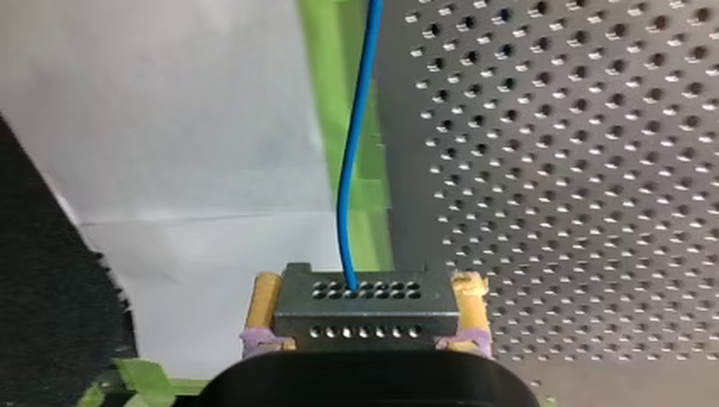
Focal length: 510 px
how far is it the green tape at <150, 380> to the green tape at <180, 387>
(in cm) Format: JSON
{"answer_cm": 3.6}
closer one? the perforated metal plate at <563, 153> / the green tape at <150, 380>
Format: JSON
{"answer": "perforated metal plate"}
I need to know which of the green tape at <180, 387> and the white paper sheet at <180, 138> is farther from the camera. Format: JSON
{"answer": "green tape"}
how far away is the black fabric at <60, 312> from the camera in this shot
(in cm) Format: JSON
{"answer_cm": 48.6}
